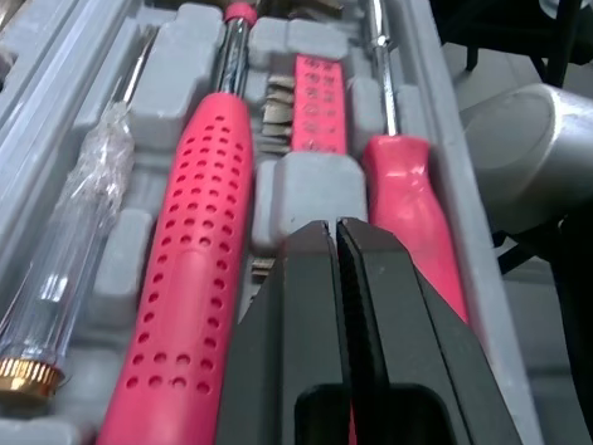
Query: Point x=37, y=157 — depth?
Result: 12 cm.
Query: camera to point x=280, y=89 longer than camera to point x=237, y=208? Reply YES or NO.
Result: YES.
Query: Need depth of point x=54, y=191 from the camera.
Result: 12 cm.
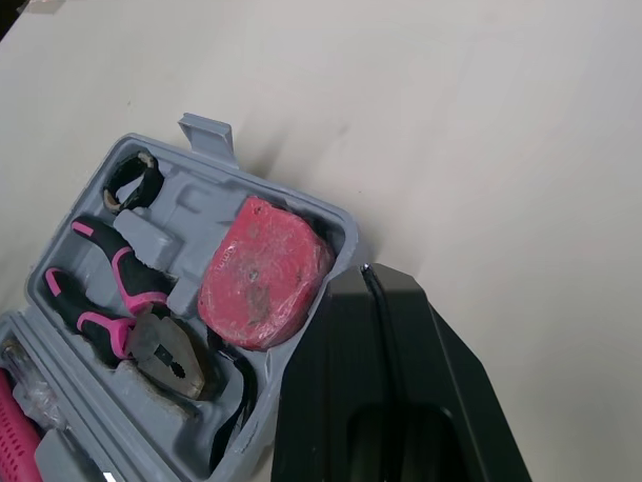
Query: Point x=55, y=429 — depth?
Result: 20 cm.
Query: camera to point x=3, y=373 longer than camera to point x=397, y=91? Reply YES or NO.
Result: YES.
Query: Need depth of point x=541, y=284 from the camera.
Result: 14 cm.
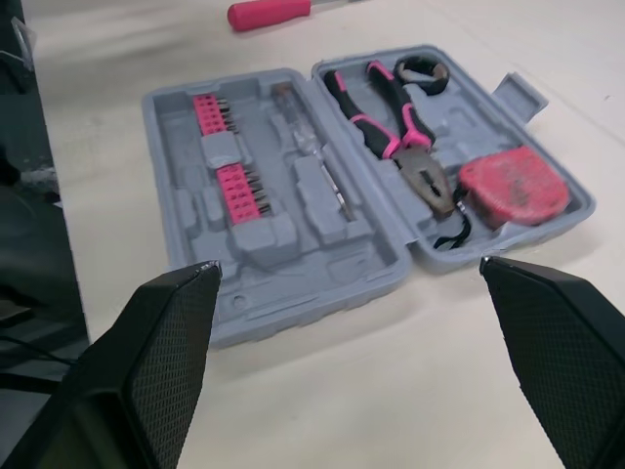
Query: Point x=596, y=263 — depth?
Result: 23 cm.
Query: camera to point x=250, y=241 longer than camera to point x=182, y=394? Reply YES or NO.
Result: YES.
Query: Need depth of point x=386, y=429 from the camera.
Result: 18 cm.
